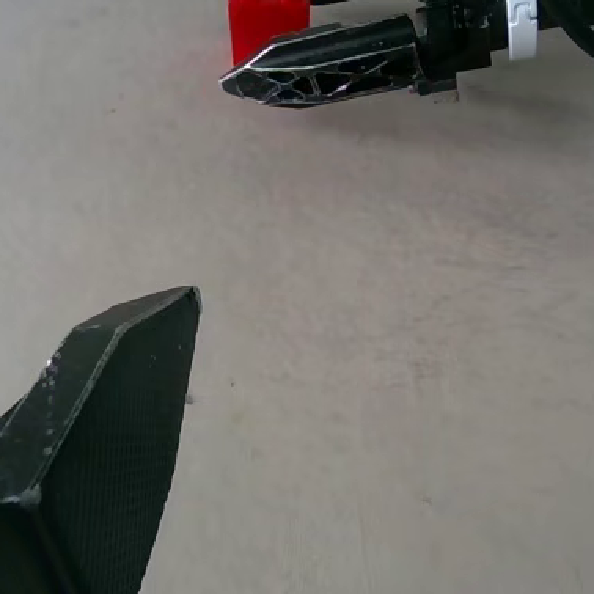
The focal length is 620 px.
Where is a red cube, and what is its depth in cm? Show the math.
Pixel: (271, 5)
Edge pixels: (227, 11), (308, 11)
Span in pixels = 308 - 227 = 81 px
Real span: about 3.2 cm
Depth = focal length * real span / span in pixels = 620 * 3.2 / 81 = 24.5 cm
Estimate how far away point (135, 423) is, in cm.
7.6
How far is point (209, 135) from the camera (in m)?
0.24
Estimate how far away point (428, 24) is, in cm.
21.0
